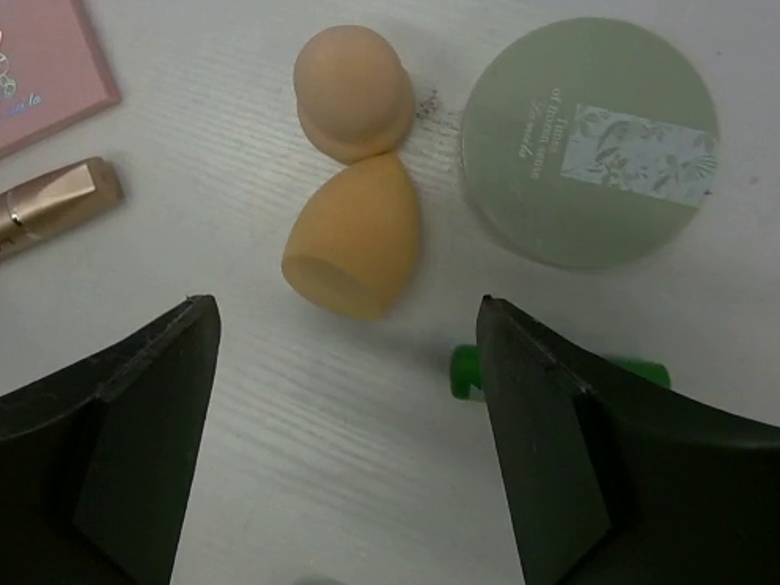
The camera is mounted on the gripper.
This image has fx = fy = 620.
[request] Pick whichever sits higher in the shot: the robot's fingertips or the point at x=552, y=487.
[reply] The robot's fingertips
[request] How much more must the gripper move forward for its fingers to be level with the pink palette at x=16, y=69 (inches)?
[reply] Approx. 4.3 inches
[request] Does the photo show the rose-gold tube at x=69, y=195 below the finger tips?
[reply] No
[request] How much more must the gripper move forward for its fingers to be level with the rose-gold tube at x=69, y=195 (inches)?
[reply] Approx. 2.6 inches
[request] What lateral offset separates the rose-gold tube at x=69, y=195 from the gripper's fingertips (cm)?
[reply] Left 9.6 centimeters
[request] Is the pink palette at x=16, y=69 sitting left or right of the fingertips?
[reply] Left
